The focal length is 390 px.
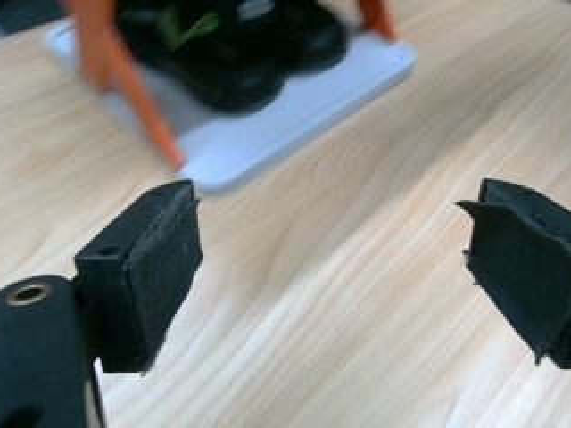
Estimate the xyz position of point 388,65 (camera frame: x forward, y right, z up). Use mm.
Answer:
(341, 92, 134)

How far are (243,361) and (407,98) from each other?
253mm

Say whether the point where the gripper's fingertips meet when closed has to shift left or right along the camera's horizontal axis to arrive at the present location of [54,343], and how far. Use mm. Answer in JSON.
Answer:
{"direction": "left", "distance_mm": 46}

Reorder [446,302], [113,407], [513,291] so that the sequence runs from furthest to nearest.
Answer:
[446,302] > [113,407] > [513,291]

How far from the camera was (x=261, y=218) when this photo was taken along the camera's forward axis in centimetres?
25.6

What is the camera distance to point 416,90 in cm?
33.8

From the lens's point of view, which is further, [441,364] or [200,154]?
[200,154]

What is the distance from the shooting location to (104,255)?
2.89 inches

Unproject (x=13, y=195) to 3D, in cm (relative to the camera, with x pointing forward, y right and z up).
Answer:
(27.0, -18.1, 1.3)

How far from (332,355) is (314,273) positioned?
0.162 ft

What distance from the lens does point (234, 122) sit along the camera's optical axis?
0.981ft

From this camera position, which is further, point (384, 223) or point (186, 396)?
point (384, 223)

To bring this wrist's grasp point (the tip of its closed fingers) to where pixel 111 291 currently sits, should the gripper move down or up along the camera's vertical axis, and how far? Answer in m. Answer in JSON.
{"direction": "down", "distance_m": 0.019}

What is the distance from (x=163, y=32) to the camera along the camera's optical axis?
1.034 feet

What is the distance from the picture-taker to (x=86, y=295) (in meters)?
0.074

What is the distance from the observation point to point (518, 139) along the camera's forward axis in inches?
11.86

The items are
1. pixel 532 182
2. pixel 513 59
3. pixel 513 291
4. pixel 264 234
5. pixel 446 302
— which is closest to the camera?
pixel 513 291

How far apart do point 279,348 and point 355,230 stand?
0.090 metres

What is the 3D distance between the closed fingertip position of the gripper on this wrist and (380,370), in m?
0.132

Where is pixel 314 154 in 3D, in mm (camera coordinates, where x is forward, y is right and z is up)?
(291, 23, 45)

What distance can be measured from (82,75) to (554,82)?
0.426 m

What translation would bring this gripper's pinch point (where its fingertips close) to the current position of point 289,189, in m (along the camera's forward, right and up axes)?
(0.163, -0.008, 0.012)

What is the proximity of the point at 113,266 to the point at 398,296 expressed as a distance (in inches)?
7.28

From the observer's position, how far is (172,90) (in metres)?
0.322

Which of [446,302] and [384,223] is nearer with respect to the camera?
[446,302]

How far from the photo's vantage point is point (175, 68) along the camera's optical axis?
314 millimetres

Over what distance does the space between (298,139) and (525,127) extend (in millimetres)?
192
